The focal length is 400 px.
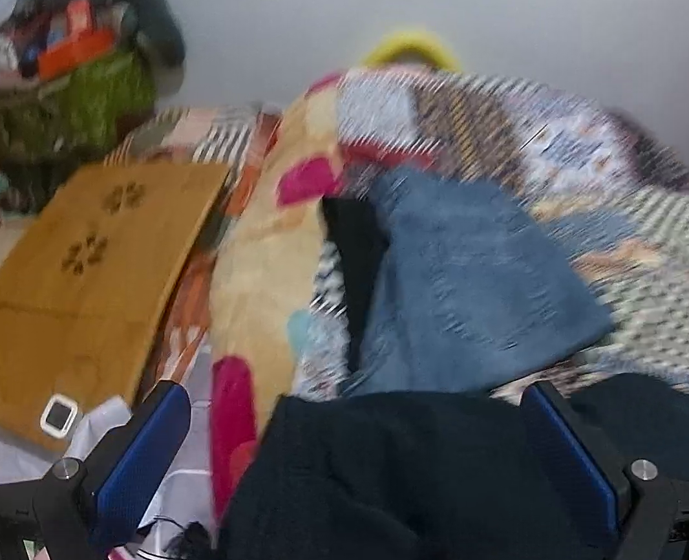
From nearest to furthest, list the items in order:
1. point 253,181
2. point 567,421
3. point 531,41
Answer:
point 567,421 < point 253,181 < point 531,41

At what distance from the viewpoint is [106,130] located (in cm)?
107.0

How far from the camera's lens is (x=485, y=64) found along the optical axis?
1.244 m

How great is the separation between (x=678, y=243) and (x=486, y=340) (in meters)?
0.329

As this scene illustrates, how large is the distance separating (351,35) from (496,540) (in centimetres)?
145.3

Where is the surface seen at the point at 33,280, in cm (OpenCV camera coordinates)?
(-43.5, 0.3, 43.0)

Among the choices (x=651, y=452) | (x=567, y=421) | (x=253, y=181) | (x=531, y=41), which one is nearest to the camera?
(x=567, y=421)

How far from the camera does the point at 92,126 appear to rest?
1.023 metres

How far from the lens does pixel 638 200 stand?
0.477 meters

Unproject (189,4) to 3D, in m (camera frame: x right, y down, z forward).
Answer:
(-0.584, -1.009, 1.125)

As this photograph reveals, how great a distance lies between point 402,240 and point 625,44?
1507 millimetres

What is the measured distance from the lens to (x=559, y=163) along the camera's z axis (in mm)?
574

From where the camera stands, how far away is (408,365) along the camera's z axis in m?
0.332

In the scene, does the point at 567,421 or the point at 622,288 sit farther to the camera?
the point at 622,288

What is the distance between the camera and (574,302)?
327 mm

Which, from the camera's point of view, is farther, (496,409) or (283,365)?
(283,365)

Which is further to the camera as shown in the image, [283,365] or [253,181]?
[253,181]

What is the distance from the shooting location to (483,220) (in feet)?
1.466

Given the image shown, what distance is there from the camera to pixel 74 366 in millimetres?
351

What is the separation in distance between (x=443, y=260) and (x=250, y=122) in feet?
1.999

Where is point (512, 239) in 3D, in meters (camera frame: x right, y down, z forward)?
(0.191, -0.046, 0.423)

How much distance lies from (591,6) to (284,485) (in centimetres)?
165.8

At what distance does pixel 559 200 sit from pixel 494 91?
276 mm
